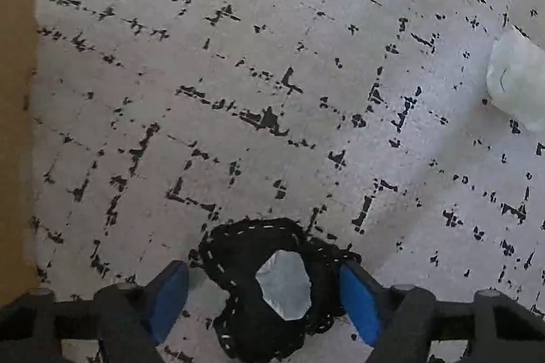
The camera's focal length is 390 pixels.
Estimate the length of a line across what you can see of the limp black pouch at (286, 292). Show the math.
True size ≈ 5.0 cm
Opposite edges: (271, 219), (298, 348)
Size in pixels = √((298 − 271)² + (348 − 219)²) = 132 px
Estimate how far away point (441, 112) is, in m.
0.173
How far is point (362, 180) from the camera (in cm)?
16.4
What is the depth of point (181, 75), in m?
0.169
